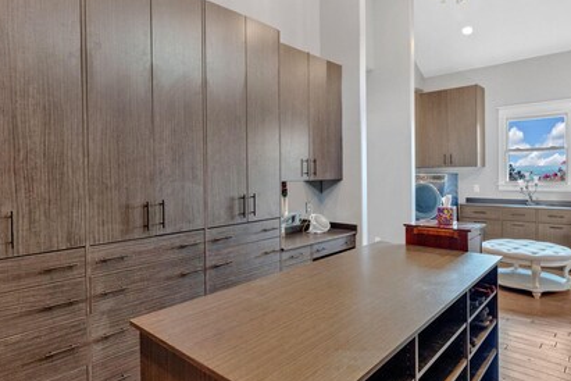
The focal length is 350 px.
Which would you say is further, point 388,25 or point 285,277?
point 388,25

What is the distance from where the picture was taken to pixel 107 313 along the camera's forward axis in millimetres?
2049

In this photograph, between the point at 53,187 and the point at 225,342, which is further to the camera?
the point at 53,187

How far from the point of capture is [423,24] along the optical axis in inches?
194

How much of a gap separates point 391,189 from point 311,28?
2.31 meters

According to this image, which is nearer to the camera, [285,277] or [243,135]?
[285,277]

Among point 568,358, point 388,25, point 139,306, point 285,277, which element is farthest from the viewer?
point 388,25

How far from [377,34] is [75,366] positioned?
479 centimetres

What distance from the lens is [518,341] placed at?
2863mm

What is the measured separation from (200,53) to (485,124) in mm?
4946

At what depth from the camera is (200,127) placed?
2.43m

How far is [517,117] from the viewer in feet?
17.3

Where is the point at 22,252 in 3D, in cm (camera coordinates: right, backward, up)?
(-124, -176, -29)

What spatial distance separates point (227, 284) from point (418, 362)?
1.61 meters

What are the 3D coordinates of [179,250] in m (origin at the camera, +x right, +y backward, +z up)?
(-0.68, -2.35, -0.39)

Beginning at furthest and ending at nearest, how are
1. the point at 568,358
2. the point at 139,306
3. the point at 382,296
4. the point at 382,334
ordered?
the point at 568,358, the point at 139,306, the point at 382,296, the point at 382,334

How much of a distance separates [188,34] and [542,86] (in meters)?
5.25

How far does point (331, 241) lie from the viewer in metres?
3.45

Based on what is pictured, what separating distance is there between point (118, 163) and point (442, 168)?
5.34 meters

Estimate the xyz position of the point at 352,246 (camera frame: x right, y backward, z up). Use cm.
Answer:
(72, -374, -59)

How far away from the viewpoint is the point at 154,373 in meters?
1.25

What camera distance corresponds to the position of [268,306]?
4.70 feet

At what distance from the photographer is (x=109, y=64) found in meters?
2.00
